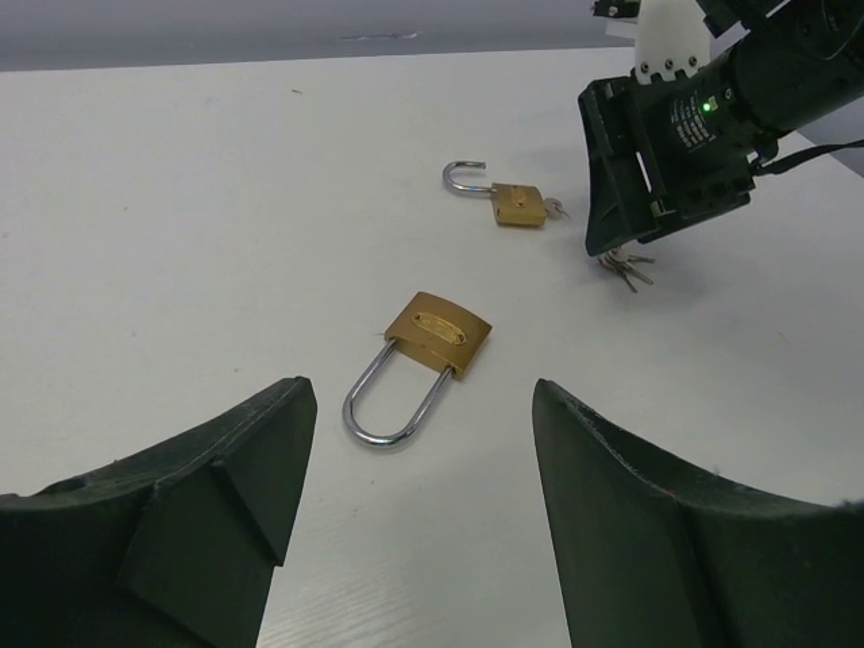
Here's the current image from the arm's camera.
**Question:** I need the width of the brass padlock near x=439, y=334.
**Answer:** 4.6 centimetres

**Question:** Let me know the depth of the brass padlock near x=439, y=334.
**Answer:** 33.6 centimetres

